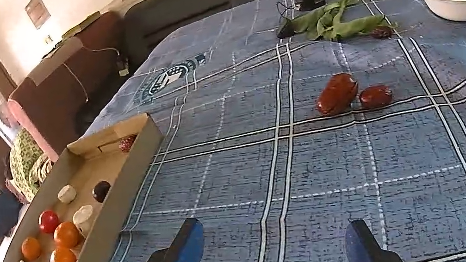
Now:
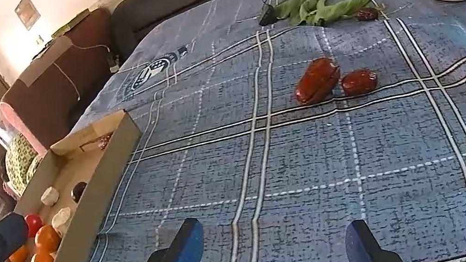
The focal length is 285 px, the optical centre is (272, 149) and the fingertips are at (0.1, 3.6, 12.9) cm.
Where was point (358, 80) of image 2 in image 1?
[375, 95]
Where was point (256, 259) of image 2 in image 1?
[283, 255]
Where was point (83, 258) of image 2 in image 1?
[106, 254]
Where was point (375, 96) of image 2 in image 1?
[390, 110]
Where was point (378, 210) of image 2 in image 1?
[394, 211]
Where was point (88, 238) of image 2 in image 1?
[112, 235]
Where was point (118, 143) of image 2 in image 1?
[142, 145]
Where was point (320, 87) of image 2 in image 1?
[340, 100]
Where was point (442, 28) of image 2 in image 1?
[451, 48]
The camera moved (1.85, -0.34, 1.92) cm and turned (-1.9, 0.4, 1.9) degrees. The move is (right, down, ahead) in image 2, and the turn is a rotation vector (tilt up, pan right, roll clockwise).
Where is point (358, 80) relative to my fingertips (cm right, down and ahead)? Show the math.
Match in image 1: (375, 95)
Lens distortion: too large to triangulate
Depth: about 22.5 cm
Right of the camera: about 7.1 cm
Down from the camera: about -5.8 cm
From the fingertips = (right, down, depth) - fingertips = (7.1, -5.8, 22.5) - (0.1, 3.6, 12.9) = (7.0, -9.4, 9.6) cm
Between the fingers? no
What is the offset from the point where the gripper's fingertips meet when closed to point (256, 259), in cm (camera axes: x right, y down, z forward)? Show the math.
Match in image 1: (283, 255)
Lens distortion: too large to triangulate
Depth: about 16.6 cm
Right of the camera: about -1.0 cm
Down from the camera: about 6.8 cm
From the fingertips = (right, down, depth) - fingertips = (-1.0, 6.8, 16.6) - (0.1, 3.6, 12.9) = (-1.1, 3.2, 3.7) cm
Between the fingers? no
